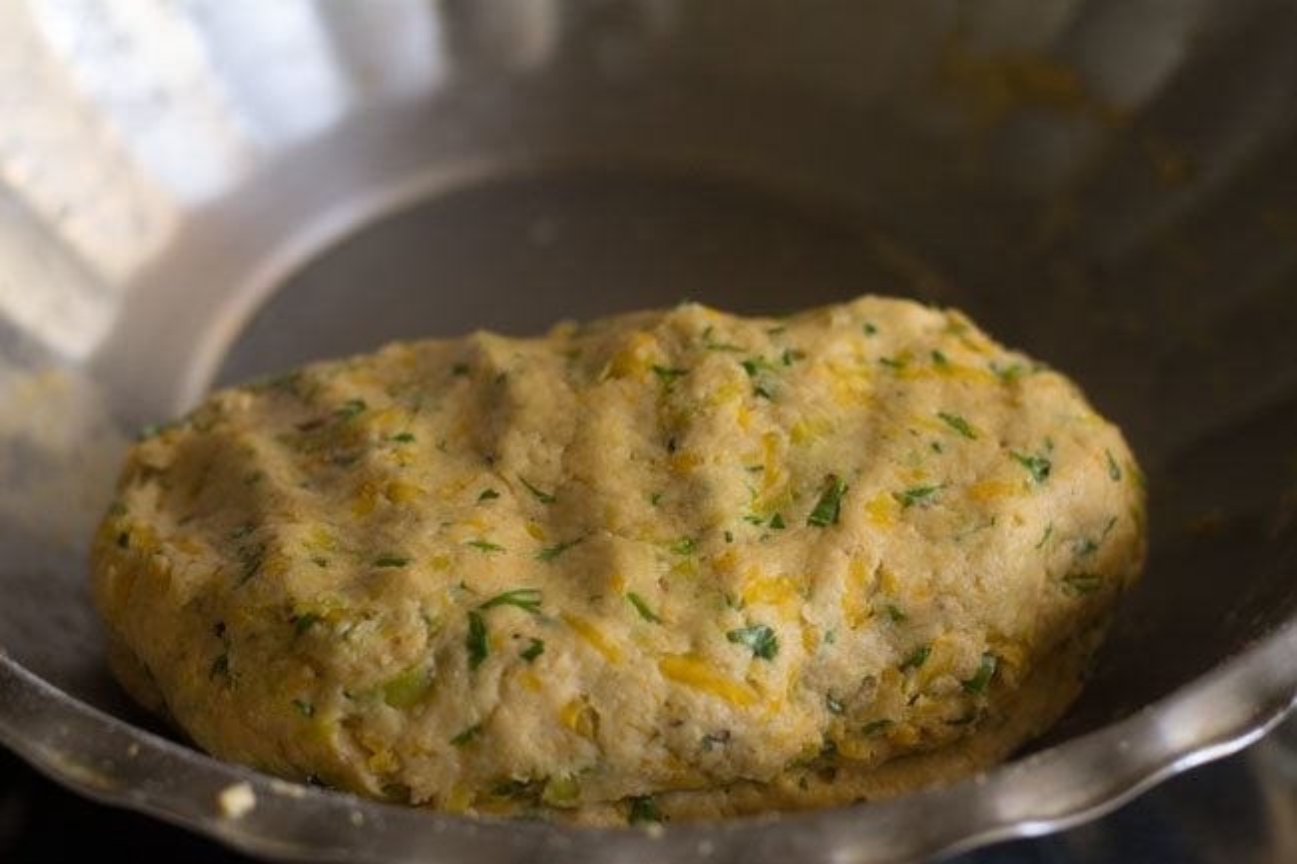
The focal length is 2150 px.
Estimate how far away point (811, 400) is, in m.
0.352
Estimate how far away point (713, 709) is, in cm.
31.9
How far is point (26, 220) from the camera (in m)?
0.441
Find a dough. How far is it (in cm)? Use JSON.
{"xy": [629, 561], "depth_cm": 32.7}
